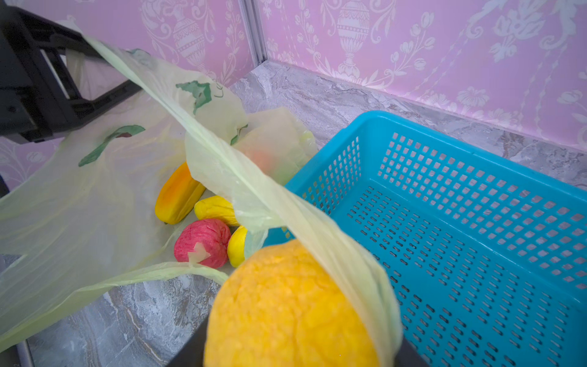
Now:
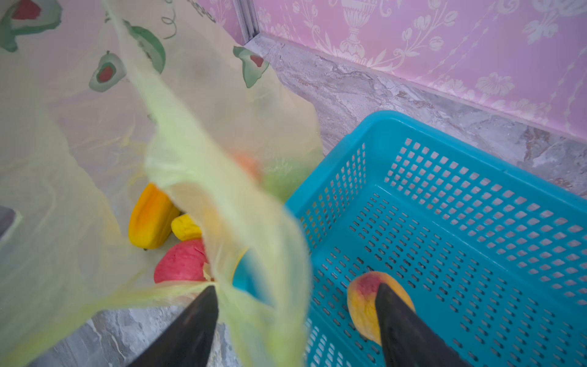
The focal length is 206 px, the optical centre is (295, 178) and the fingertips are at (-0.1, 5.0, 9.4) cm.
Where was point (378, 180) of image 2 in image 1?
[372, 174]
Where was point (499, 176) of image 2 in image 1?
[479, 162]
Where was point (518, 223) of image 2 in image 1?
[502, 205]
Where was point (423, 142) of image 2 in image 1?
[407, 135]
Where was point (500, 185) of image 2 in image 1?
[483, 171]
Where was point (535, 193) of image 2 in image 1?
[511, 174]
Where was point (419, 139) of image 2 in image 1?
[404, 133]
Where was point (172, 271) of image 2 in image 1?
[188, 247]
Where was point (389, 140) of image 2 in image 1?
[379, 136]
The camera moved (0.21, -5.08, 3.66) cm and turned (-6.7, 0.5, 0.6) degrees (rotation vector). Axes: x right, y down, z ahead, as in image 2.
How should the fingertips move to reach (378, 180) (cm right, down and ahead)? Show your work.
Match in image 1: (372, 174)
Lens distortion: small
Corrected for the turn = (372, 174) rotated by (6.7, -0.5, -0.6) degrees = (370, 149)
Shift in y = 149 - 180 = -31 px
Pixels from centre = 149 - 178 = -29 px
Depth = (focal length * move down - pixels from centre * move ahead) / shift = (206 * (-5.08) - (-29) * 3.66) / (-31) = (-1046.48 - (-106.14)) / (-31) = -940.34 / (-31) = 30.3 cm
Right of the camera = (x - centre x) * depth / focal length = (378 - 295) * 30.3 / 206 = 12.2 cm
Down from the camera = (y - centre y) * depth / focal length = (180 - 178) * 30.3 / 206 = 0.3 cm
From the fingertips = (right, down, depth) - fingertips = (12.2, 0.3, 30.3) - (-0.1, 5.0, 9.4) = (12.3, -4.7, 20.9) cm
Between the fingers? no
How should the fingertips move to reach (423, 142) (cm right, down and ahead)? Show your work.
Match in image 1: (407, 135)
Lens distortion: small
Corrected for the turn = (407, 135) rotated by (6.7, -0.5, -0.6) degrees = (408, 108)
Shift in y = 108 - 142 = -34 px
Pixels from centre = 108 - 178 = -70 px
Depth = (focal length * move down - pixels from centre * move ahead) / shift = (206 * (-5.08) - (-70) * 3.66) / (-34) = (-1046.48 - (-256.2)) / (-34) = -790.28 / (-34) = 23.2 cm
Right of the camera: about 14.5 cm
Down from the camera: about -3.8 cm
From the fingertips = (right, down, depth) - fingertips = (14.5, -3.8, 23.2) - (-0.1, 5.0, 9.4) = (14.6, -8.8, 13.8) cm
Between the fingers? no
